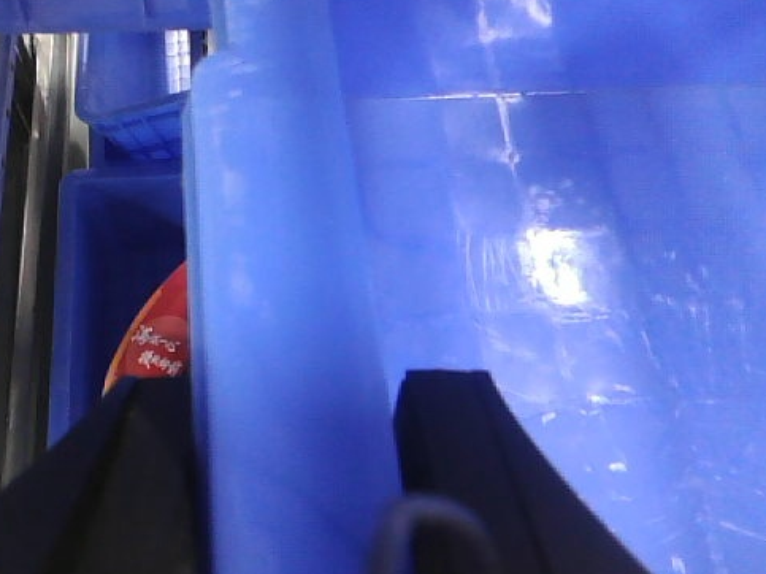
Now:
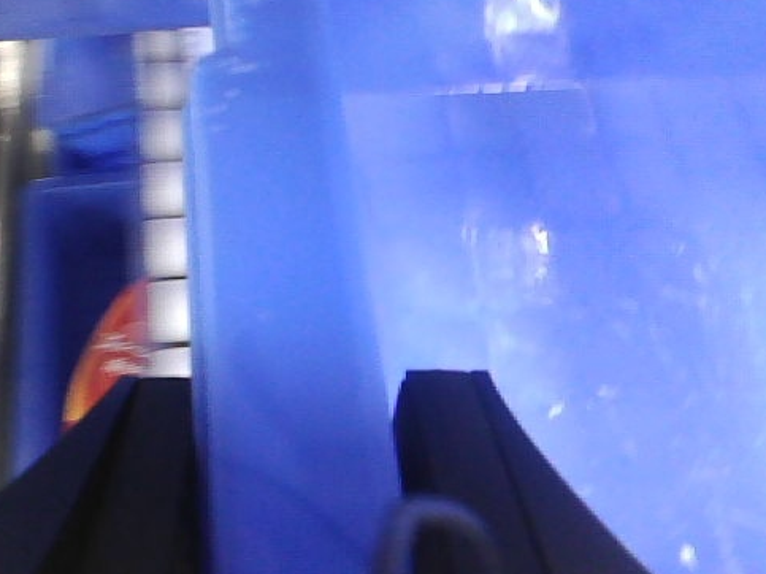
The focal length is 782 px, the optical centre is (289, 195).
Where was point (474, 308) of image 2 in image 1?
[466, 304]
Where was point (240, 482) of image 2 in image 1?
moved
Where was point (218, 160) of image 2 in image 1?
moved
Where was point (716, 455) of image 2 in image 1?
[706, 451]
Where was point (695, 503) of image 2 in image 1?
[685, 499]
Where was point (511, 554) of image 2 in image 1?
on the gripper
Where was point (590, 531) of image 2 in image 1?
on the gripper
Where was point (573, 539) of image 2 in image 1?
on the gripper
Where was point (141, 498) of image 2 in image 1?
on the gripper
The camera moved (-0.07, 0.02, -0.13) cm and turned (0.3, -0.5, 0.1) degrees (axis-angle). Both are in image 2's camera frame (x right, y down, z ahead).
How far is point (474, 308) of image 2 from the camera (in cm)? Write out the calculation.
In image 1: (466, 304)
Lens distortion: small
Without the rotation = (466, 304) rotated by (-0.3, 0.5, -0.1) degrees = (474, 308)
Shift in x = 474 - 474 = 0 px, too small to triangulate
Estimated depth: about 27.8 cm
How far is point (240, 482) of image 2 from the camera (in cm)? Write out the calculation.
In image 1: it moved, so can't triangulate
Estimated depth: about 9.3 cm
